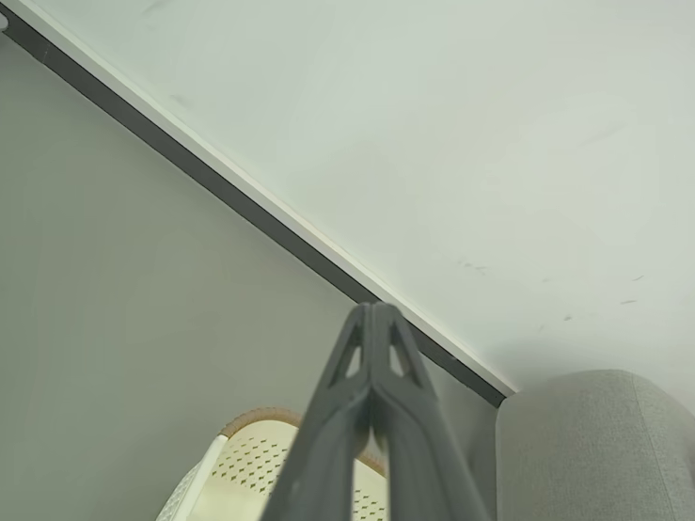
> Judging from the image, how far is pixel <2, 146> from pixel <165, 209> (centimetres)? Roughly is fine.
Looks like 20cm.
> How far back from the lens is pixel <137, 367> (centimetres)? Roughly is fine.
Maybe 52cm.
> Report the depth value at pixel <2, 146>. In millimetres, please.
It's about 561mm away.
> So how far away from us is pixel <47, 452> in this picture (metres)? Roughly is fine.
About 0.42m from the camera.
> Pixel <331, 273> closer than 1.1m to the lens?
Yes.
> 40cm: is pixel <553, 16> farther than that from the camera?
Yes.
